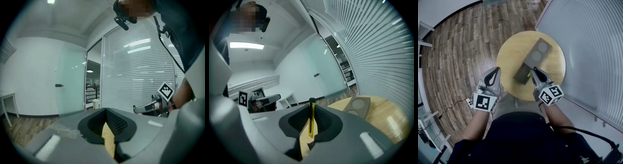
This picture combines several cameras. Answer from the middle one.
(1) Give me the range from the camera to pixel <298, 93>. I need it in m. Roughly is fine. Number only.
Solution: 2.24
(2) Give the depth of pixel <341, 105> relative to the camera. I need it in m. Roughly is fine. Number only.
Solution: 0.33
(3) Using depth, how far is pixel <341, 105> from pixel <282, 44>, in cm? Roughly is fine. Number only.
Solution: 327
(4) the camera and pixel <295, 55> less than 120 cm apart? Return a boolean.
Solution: False
